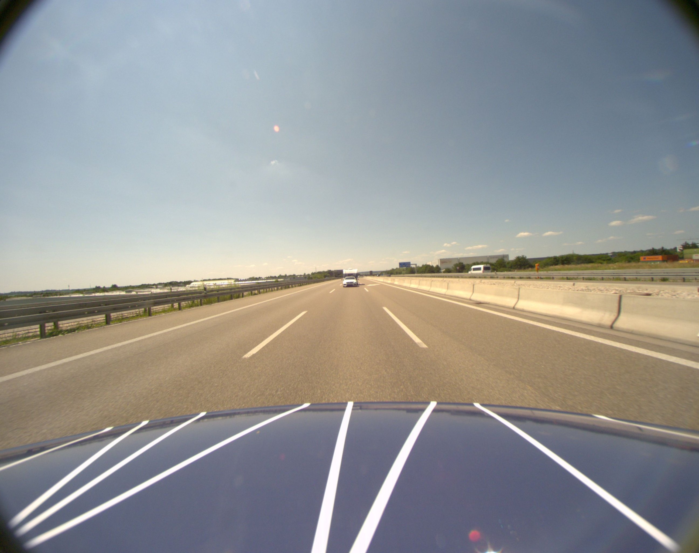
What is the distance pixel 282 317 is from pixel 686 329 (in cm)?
1081

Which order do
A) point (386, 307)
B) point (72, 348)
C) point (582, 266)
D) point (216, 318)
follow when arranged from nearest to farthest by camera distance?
point (72, 348)
point (216, 318)
point (386, 307)
point (582, 266)

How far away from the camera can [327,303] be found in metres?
14.5

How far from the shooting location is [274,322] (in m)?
9.18

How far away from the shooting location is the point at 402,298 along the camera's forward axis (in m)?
15.7

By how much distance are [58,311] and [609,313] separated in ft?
52.7

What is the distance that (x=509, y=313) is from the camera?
922cm

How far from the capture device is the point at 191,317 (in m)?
11.2

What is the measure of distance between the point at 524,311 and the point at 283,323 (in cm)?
873

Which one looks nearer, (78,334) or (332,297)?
(78,334)

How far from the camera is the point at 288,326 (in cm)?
831

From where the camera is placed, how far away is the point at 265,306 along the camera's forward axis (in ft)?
46.6

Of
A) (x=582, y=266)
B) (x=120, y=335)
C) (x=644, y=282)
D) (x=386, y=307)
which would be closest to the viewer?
(x=120, y=335)

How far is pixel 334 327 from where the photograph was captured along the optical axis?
795 cm

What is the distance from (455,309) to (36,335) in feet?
52.6

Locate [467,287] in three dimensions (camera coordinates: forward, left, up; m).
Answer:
(13.56, -6.46, -0.46)

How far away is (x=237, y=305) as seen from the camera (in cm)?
1519

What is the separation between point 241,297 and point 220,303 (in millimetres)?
5539

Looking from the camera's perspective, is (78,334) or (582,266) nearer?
(78,334)

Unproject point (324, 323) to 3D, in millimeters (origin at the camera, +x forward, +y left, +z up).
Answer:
(8472, 913, -1538)

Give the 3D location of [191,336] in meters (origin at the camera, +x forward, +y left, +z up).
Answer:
(7.40, 4.82, -1.72)

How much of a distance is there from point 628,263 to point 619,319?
1902 inches

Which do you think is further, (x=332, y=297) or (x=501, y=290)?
(x=332, y=297)
